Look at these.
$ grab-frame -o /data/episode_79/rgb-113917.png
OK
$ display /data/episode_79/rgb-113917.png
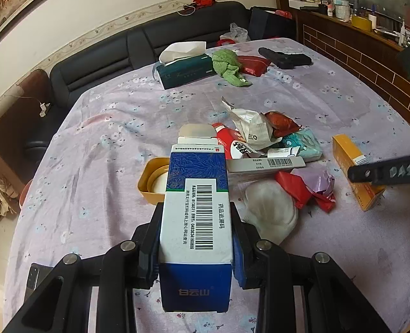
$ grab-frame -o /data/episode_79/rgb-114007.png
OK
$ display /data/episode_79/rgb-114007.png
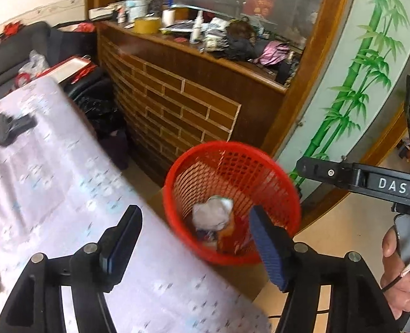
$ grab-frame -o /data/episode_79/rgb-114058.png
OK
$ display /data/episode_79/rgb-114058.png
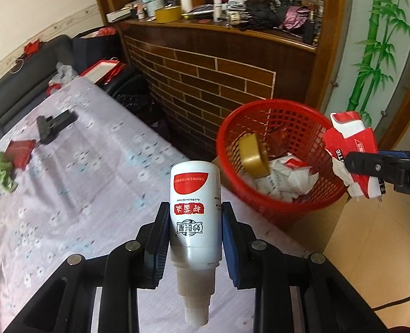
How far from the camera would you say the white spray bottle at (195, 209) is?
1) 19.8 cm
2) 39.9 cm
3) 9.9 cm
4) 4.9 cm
3)
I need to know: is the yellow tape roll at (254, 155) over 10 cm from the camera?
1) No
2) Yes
2)
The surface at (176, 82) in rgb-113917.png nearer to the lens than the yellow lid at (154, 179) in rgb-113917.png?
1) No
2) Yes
1)
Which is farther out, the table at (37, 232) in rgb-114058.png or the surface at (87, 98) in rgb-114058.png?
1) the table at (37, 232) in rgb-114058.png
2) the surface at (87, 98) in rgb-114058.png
2)
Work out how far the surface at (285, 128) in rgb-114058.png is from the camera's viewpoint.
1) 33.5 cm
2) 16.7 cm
1)
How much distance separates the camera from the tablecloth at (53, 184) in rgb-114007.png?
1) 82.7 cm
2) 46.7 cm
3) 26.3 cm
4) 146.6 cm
3)
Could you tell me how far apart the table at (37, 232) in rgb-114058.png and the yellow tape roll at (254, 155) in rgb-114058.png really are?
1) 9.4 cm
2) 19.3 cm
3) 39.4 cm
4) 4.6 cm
3)
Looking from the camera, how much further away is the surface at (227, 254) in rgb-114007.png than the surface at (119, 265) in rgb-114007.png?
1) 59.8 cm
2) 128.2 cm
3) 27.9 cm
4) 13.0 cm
3)
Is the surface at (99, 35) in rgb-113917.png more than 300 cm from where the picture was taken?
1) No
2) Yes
1)
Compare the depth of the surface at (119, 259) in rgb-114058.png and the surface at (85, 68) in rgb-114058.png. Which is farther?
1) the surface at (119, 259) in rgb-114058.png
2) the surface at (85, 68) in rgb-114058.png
2)
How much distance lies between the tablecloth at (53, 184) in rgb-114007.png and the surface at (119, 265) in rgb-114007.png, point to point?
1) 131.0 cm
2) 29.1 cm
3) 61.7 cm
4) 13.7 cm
2)
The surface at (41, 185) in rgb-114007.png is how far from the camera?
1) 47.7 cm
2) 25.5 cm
2)
